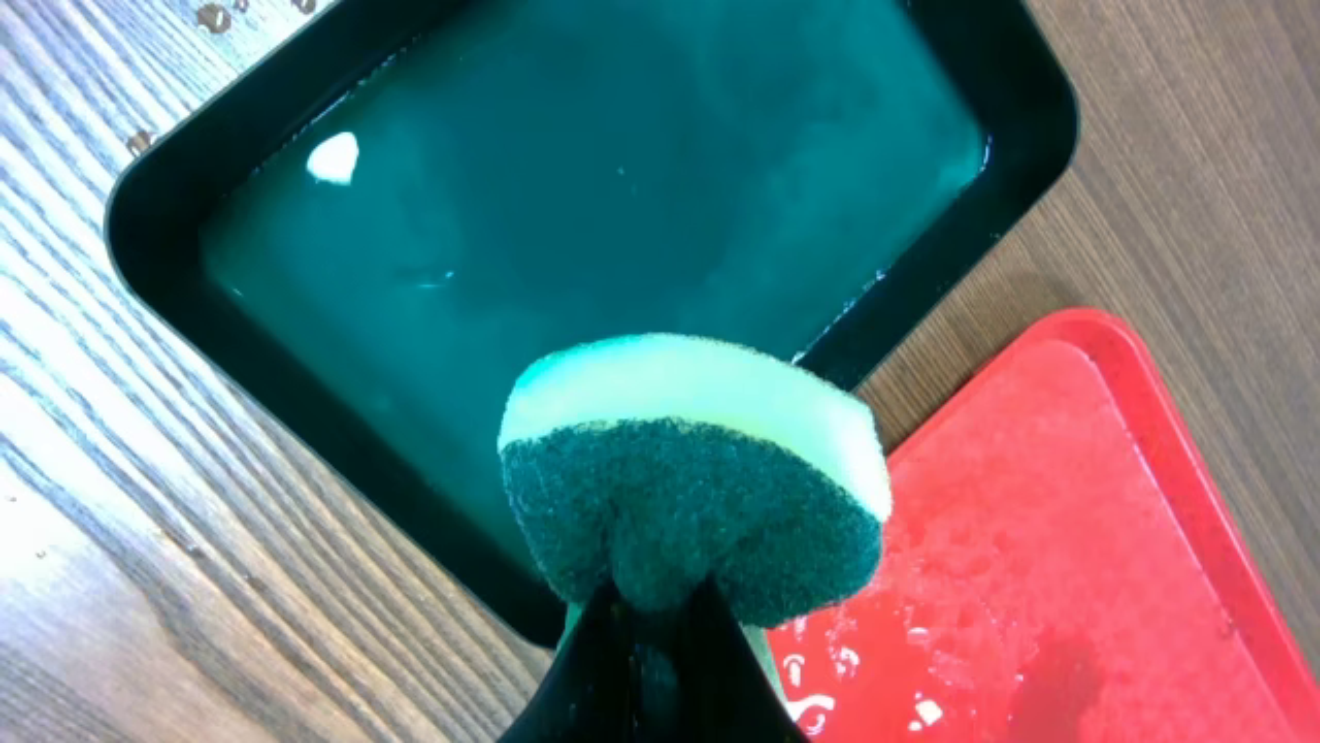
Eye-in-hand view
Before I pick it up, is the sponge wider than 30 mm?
yes
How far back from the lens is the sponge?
about 77 mm
